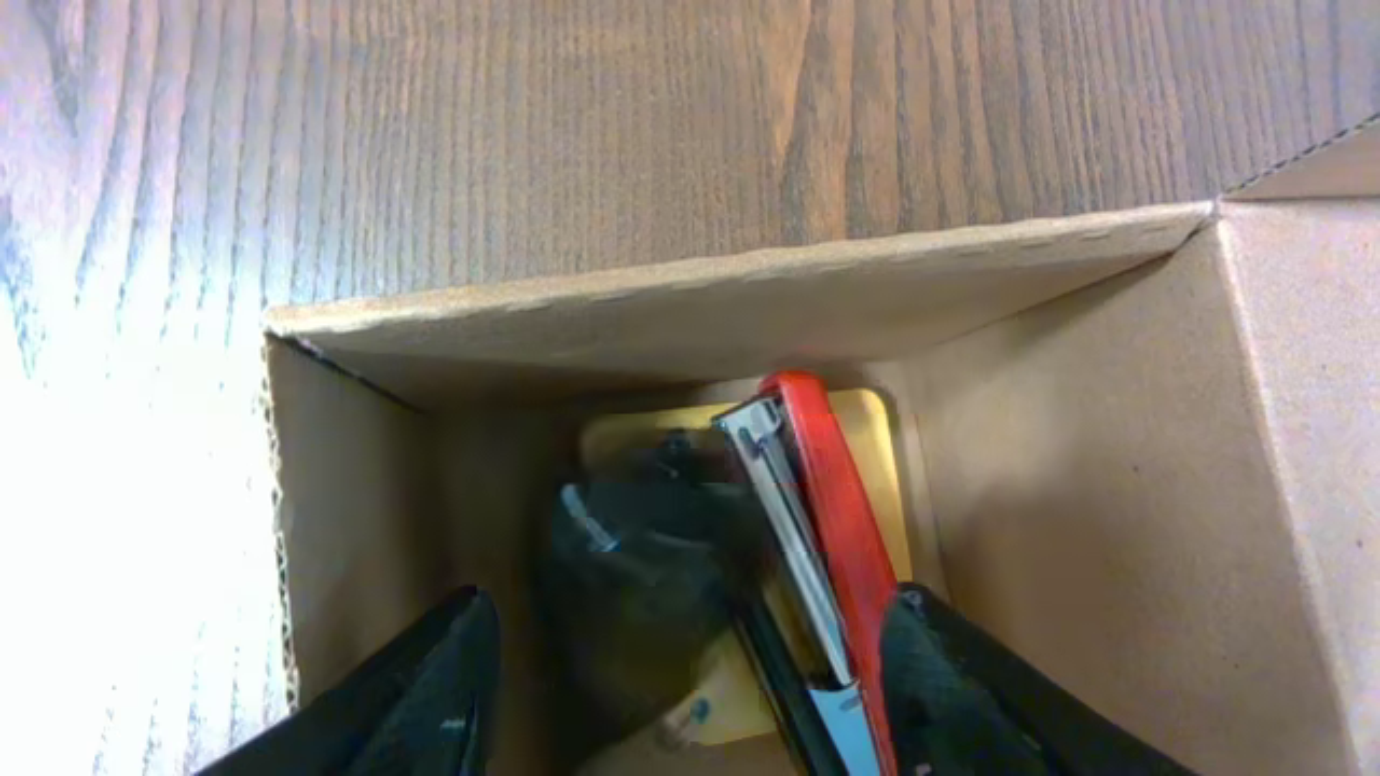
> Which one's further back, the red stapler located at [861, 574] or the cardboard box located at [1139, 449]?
red stapler
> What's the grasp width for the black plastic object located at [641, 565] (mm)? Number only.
55
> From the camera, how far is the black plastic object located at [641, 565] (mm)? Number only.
151
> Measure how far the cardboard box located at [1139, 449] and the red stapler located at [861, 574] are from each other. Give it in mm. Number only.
60
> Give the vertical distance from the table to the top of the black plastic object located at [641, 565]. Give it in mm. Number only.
31
